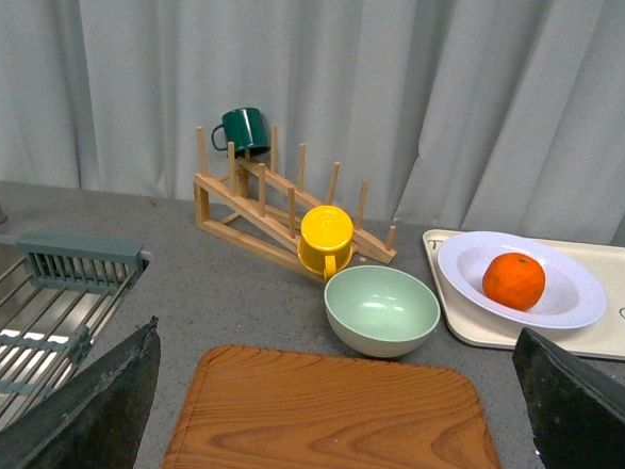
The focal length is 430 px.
Q1. Q: how far are the fingertips from the wooden board at <328, 437>?
A1. The fingertips are 34.0 cm from the wooden board at <328, 437>.

